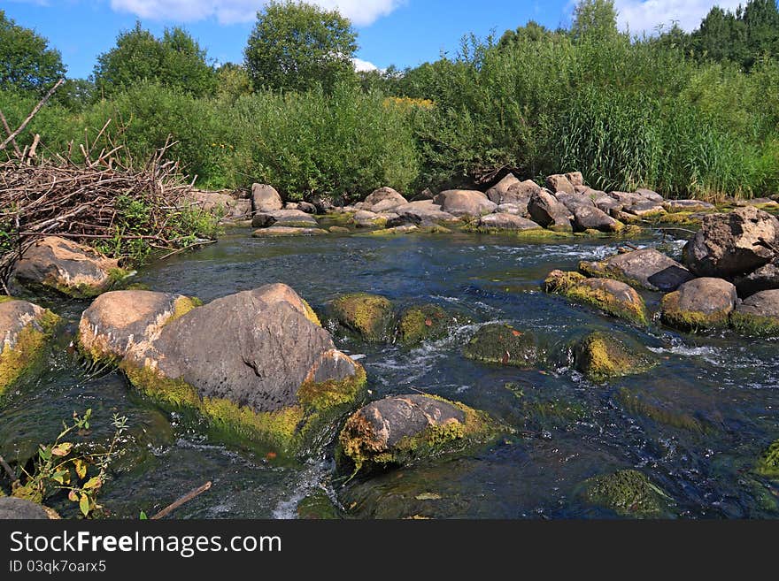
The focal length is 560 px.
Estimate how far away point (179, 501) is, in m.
3.02
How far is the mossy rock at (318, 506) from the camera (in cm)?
328.7
